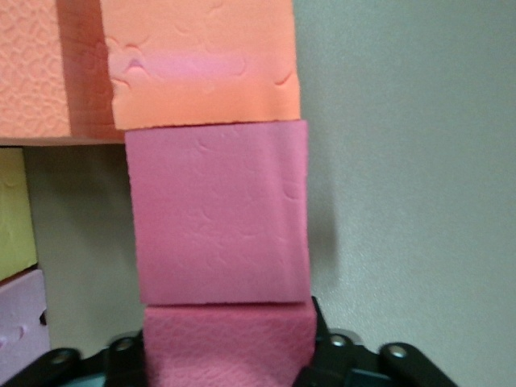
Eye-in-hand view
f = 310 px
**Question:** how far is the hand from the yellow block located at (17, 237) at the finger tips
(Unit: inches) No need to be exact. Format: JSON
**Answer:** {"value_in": 5}

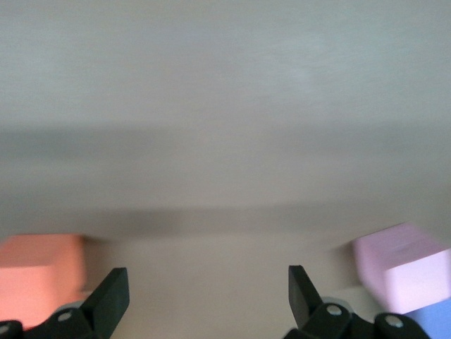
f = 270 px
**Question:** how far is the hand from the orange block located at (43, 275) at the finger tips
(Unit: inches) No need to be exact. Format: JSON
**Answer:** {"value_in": 6}

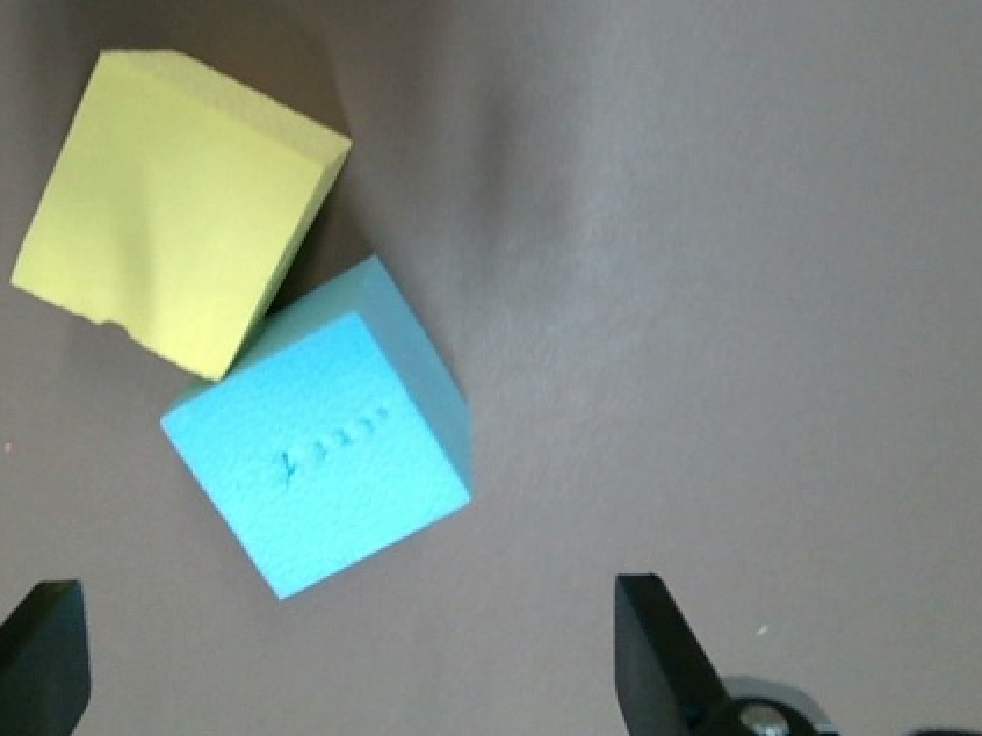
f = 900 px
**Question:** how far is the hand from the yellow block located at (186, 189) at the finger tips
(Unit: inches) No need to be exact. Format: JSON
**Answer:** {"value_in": 4}

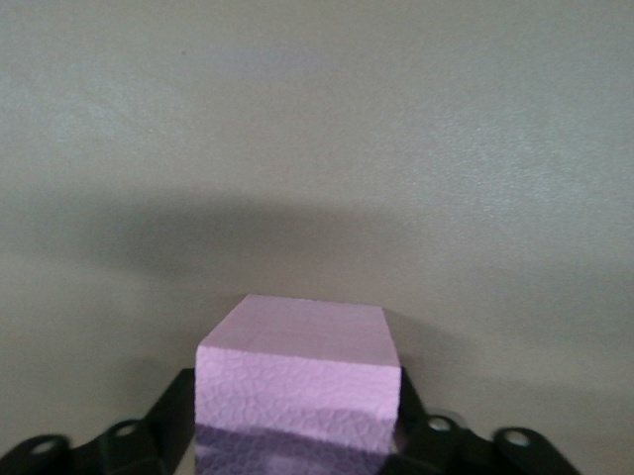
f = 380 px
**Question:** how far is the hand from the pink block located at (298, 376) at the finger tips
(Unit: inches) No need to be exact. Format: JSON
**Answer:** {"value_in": 2}

